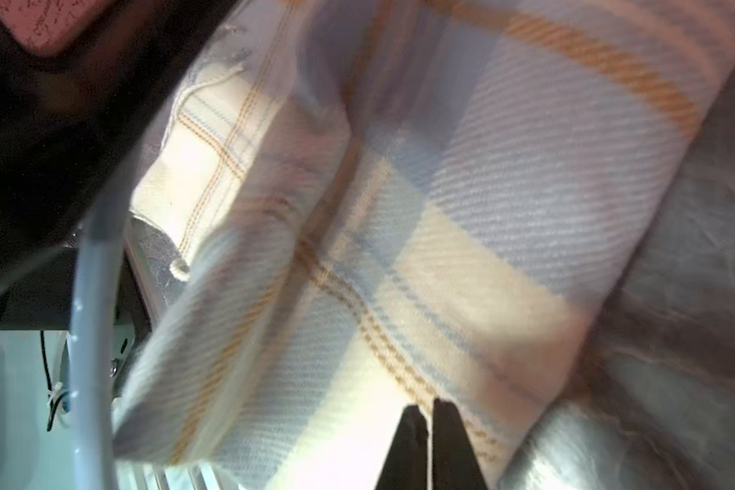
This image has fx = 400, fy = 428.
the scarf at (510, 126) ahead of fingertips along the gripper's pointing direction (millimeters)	49
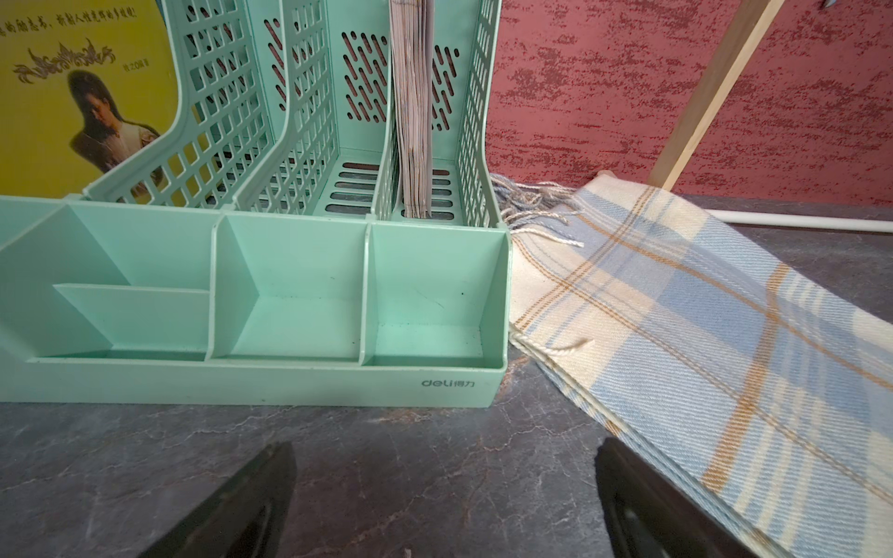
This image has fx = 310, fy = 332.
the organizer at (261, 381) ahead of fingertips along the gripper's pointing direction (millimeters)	69
